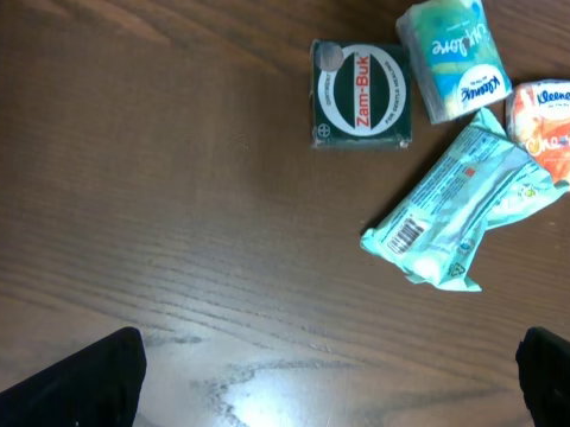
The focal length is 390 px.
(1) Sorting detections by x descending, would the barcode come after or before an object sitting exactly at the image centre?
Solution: Before
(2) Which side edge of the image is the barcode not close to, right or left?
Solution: Left
